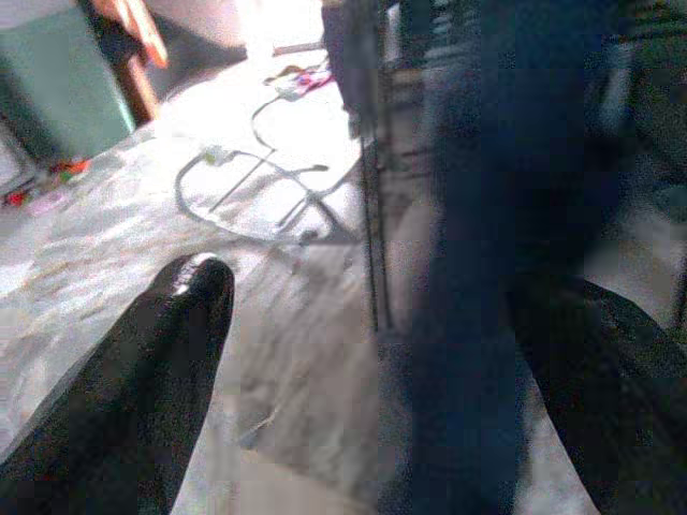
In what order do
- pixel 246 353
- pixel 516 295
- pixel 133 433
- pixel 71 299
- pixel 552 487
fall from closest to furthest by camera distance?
pixel 133 433 < pixel 516 295 < pixel 552 487 < pixel 246 353 < pixel 71 299

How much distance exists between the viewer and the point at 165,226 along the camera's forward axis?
1.288 meters

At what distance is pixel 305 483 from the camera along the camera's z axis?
0.721 meters

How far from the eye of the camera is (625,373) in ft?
0.202

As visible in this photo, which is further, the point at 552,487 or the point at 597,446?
the point at 552,487

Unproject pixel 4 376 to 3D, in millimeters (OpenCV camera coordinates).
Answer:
(-758, 268, 963)

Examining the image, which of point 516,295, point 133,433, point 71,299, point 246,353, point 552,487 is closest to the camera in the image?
point 133,433

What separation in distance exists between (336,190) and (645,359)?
3.831ft

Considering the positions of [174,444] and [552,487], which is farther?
[552,487]

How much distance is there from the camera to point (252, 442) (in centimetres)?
78.2

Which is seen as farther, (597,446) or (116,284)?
(116,284)

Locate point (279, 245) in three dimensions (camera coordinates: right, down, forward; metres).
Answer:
(-0.175, -0.028, 1.148)

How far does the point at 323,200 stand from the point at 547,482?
2.609 ft

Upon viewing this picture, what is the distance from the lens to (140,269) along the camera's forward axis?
1.161 meters

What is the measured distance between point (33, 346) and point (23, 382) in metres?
0.103

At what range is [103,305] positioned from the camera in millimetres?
1081

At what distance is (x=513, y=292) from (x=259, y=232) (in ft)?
3.735

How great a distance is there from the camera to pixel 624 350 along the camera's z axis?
6.3 centimetres

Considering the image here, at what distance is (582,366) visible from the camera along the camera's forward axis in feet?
0.234

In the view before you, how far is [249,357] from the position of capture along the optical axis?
2.978 feet

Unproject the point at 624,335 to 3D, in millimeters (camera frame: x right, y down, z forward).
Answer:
(42, 12, 65)

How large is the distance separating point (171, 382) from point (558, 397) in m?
0.068

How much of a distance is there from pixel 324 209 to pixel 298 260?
5.99 inches
